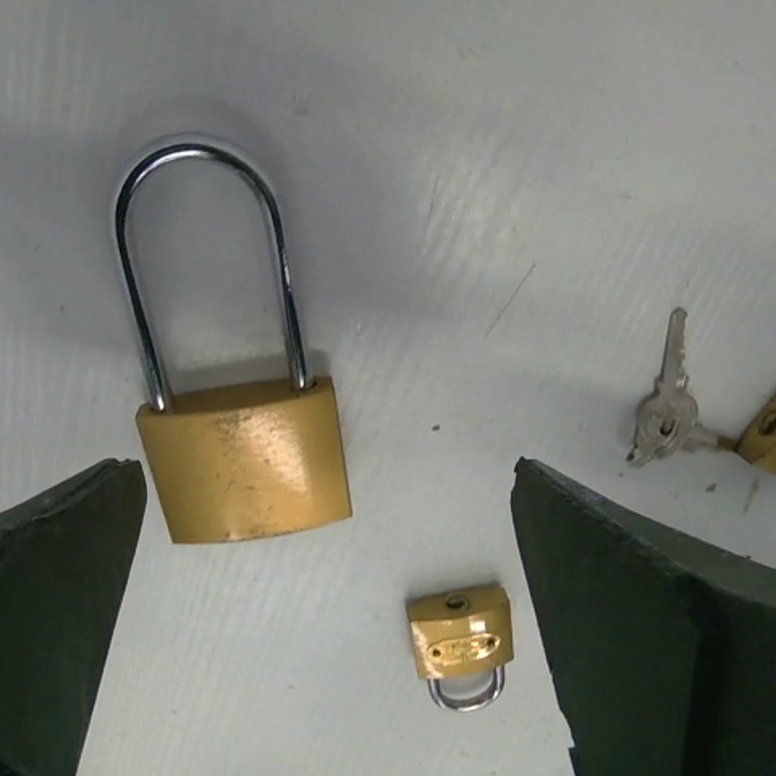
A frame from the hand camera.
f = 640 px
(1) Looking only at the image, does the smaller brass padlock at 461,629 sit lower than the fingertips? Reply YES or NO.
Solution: YES
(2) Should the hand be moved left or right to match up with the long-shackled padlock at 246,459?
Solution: left
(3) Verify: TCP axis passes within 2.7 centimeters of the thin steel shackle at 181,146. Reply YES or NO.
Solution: NO
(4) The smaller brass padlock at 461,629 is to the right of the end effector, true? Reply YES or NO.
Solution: YES
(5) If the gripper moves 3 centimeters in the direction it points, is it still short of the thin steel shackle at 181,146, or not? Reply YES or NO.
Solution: YES
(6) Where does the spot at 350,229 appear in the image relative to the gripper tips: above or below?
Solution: above
